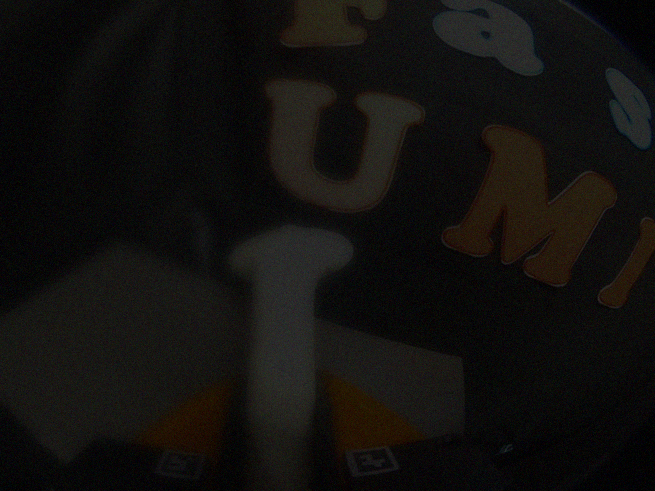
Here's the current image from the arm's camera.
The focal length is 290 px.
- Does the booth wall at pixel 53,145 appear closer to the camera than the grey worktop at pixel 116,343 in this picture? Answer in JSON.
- {"estimate": false}
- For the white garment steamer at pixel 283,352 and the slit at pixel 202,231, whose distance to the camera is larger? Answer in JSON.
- {"estimate": "slit"}
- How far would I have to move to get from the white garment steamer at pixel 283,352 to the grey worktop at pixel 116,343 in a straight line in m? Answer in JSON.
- {"estimate_m": 0.211}
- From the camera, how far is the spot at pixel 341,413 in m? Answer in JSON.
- {"estimate_m": 0.099}
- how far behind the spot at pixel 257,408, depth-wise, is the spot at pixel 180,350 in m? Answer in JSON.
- {"estimate_m": 0.137}
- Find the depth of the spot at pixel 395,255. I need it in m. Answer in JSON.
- {"estimate_m": 0.704}
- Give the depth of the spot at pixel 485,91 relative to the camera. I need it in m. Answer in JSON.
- {"estimate_m": 0.448}
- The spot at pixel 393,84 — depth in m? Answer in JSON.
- {"estimate_m": 0.503}
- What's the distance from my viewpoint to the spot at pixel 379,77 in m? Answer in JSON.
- {"estimate_m": 0.503}
